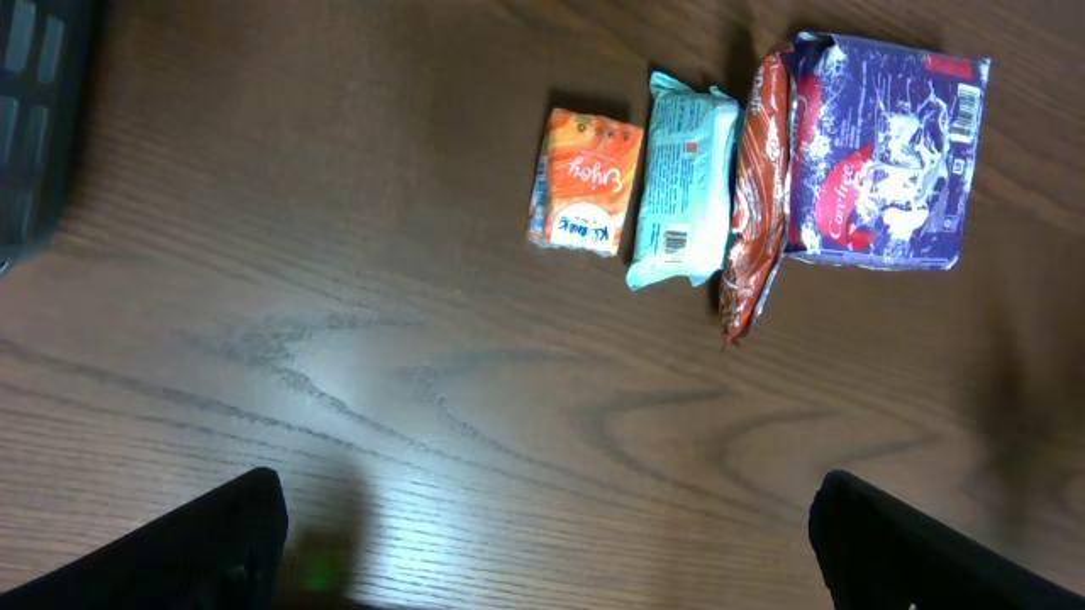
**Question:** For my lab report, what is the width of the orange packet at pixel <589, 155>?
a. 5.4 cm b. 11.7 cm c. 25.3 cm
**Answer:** a

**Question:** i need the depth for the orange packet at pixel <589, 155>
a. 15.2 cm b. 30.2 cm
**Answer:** b

